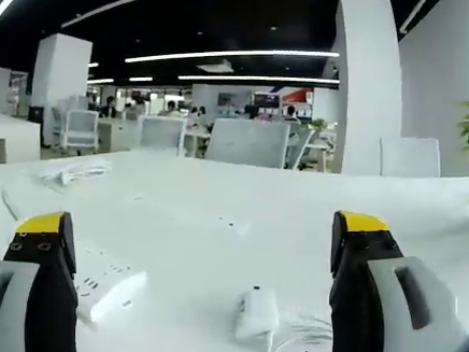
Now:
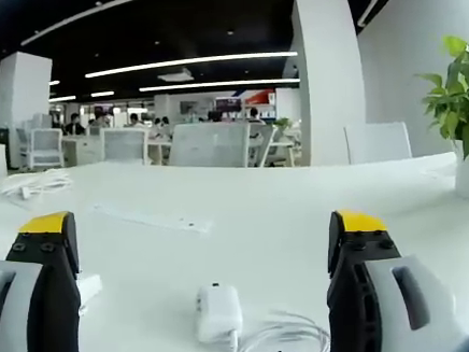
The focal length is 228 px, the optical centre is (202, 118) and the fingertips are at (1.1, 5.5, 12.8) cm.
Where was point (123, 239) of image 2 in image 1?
[164, 234]
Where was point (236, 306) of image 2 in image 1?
[274, 309]
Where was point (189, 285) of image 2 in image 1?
[230, 285]
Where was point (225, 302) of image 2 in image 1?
[265, 305]
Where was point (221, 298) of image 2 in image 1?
[261, 301]
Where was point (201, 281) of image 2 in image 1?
[242, 283]
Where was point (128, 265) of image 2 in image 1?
[171, 261]
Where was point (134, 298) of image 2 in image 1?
[178, 294]
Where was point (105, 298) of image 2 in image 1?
[150, 294]
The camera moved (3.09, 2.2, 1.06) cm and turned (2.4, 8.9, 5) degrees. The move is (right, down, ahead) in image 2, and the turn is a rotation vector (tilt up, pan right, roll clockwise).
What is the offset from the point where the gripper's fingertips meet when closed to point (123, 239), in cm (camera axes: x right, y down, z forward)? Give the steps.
In image 1: (164, 234)
Lens distortion: too large to triangulate
Estimated depth ≈ 31.1 cm
Right of the camera ≈ -12.7 cm
Down from the camera ≈ 19.4 cm
From the fingertips = (right, down, depth) − fingertips = (-12.7, 19.4, 31.1) − (1.1, 5.5, 12.8) = (-13.8, 13.9, 18.3) cm
Between the fingers? no
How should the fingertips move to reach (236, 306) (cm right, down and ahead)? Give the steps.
In image 1: (274, 309)
Lens distortion: too large to triangulate
Estimated depth ≈ 13.3 cm
Right of the camera ≈ 2.6 cm
Down from the camera ≈ 14.9 cm
From the fingertips = (right, down, depth) − fingertips = (2.6, 14.9, 13.3) − (1.1, 5.5, 12.8) = (1.5, 9.4, 0.5) cm
Between the fingers? no
